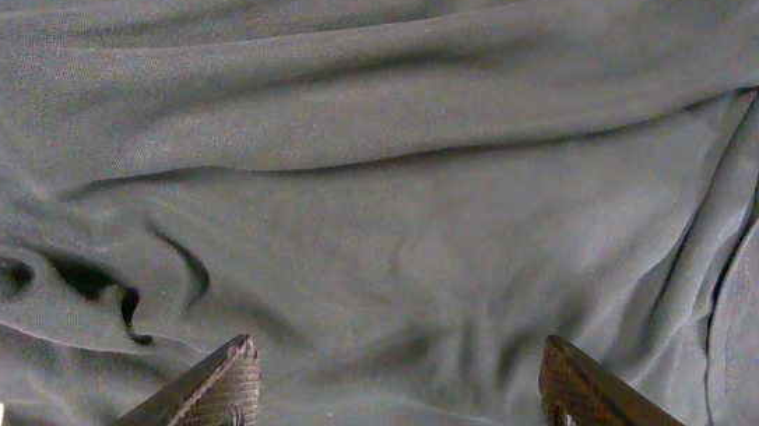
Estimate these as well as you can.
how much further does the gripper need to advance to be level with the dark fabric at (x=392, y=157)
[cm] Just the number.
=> 16.1
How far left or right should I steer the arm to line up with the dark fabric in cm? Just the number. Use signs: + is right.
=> -0.6
